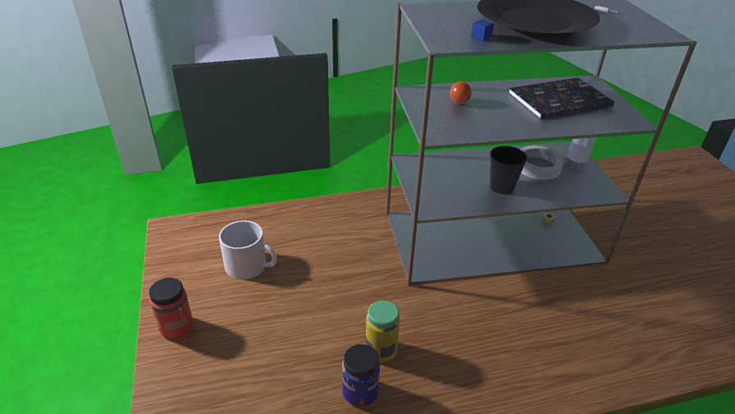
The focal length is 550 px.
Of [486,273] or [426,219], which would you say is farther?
[486,273]

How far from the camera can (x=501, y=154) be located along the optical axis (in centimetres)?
115.8

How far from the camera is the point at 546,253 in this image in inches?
49.74

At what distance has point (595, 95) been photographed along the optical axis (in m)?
1.119

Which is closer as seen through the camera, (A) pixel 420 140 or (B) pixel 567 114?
(A) pixel 420 140

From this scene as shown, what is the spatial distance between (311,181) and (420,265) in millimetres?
1791

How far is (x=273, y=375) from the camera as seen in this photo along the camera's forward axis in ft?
3.282

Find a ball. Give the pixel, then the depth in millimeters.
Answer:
[460, 92], 1071 millimeters

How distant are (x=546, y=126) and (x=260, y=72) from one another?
1.852 m

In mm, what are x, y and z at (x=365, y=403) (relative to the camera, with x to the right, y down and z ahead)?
(-4, 336, 946)

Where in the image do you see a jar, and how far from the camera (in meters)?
(360,374), 0.898 meters

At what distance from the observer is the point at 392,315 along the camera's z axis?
0.971 meters

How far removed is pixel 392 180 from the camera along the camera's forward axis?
2966mm

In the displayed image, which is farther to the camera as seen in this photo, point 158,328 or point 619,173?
point 619,173

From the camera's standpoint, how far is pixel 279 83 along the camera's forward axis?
105.17 inches

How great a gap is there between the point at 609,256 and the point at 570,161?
0.228 meters

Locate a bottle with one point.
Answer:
[580,152]

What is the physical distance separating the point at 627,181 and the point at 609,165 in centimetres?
7.9

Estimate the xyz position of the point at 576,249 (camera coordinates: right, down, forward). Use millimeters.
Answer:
(482, 97, 1277)

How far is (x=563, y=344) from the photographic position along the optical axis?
3.509 ft
